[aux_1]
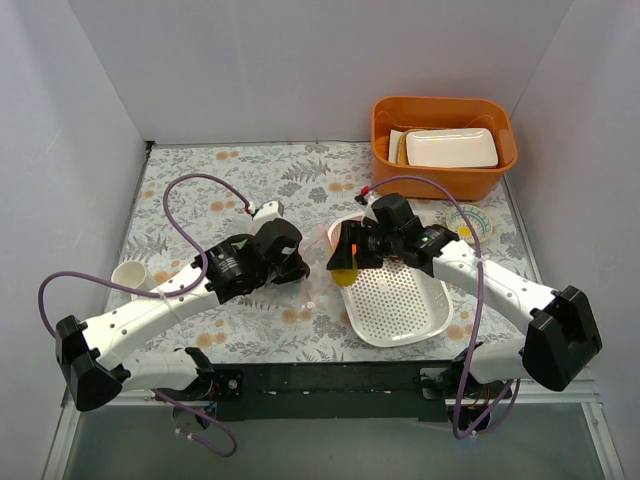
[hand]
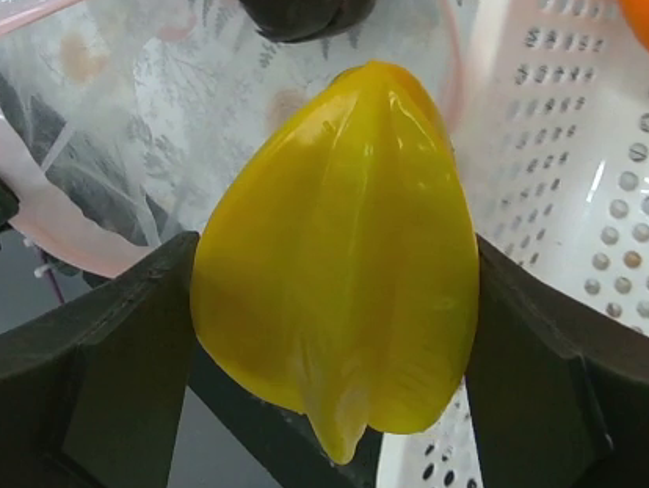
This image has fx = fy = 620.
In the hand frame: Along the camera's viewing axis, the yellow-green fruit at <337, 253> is 111 millimetres out.
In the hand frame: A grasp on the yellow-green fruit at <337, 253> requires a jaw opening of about 56 millimetres.
